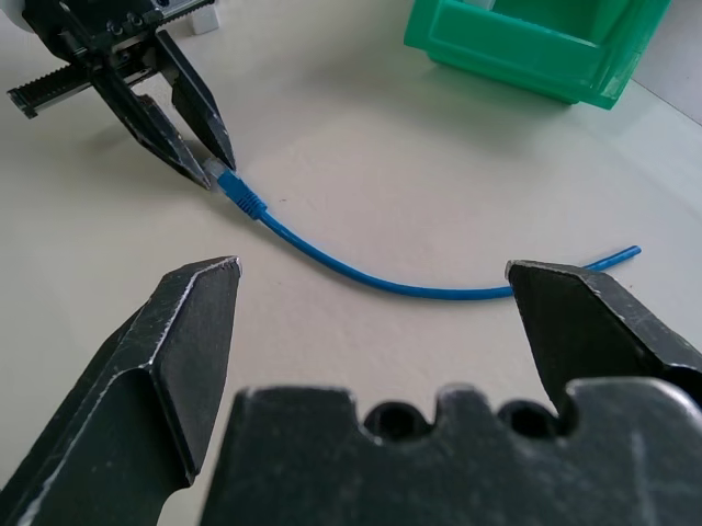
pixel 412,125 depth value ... 26.6 cm
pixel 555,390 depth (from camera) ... 8.3 cm
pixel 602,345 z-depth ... 6.9 cm
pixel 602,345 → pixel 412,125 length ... 22.0 cm
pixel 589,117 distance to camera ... 26.8 cm
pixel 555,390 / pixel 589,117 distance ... 24.5 cm
